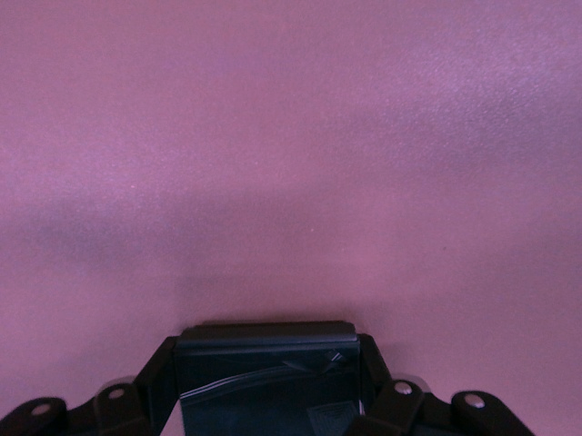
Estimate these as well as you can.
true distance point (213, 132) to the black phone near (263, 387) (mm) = 101
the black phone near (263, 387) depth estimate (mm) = 134
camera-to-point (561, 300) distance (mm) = 141
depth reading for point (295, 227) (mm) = 142
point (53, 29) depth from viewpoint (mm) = 136
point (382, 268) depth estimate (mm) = 143
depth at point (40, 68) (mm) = 139
